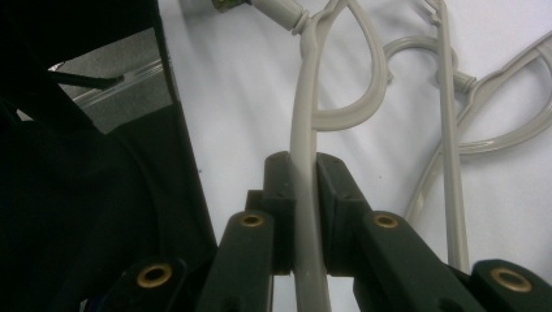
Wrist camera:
Please determine how far apart the point at (90,74) and the point at (228,68) are. Answer in meters. Number only.
Answer: 1.418
So is the point at (491,92) further from the camera than 0.098 m, would you say? (Y/N)
Answer: Y
Who is nearer to the camera, the point at (324,161) or the point at (90,74)?
Answer: point at (324,161)
I want to know how far the point at (248,238) is from the camera. Answer in meters. Number only.
Answer: 0.061
Can you estimate how far the point at (488,112) is from the point at (488,247), in meters? Number only.
Answer: 0.100
The point at (488,247) or the point at (488,112): which one is farther away from the camera?
Answer: point at (488,112)
How far from the point at (491,92) is the point at (248,238), in meters? Number only.
Answer: 0.231
